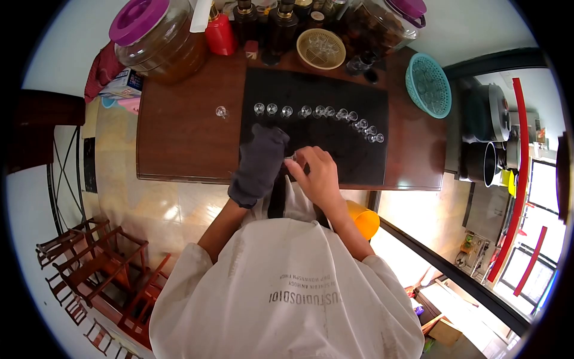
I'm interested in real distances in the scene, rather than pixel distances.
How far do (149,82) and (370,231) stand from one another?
1514 millimetres

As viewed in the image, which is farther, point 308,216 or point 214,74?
point 214,74

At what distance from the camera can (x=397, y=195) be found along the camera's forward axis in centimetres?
159.7

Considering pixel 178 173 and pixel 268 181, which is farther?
pixel 178 173

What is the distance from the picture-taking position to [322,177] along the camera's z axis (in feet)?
1.03

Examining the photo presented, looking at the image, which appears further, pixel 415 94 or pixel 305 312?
pixel 415 94

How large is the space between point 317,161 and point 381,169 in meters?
0.45

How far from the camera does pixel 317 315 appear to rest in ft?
0.58

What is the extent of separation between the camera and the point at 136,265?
112.3 centimetres

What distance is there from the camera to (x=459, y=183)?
1505mm

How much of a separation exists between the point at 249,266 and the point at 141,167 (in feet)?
1.89

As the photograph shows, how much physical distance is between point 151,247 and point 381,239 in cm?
213.8

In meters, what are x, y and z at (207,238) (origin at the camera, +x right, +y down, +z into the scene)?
(-0.166, 0.123, 0.336)

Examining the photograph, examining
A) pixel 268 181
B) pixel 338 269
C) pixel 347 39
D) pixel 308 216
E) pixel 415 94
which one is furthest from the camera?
pixel 415 94

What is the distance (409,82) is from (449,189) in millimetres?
1804

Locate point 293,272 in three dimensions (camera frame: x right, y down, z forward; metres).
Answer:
(0.006, 0.133, 0.236)

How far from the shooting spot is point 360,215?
4.000 feet

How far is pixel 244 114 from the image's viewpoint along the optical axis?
1.782 feet

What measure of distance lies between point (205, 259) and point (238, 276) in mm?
126

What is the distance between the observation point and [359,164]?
61.4 cm

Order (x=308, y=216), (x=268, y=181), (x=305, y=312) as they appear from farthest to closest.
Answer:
(x=308, y=216) → (x=268, y=181) → (x=305, y=312)

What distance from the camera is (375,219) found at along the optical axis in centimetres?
117.1

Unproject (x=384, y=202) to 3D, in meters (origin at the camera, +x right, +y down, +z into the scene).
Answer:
(0.939, 0.233, 1.623)
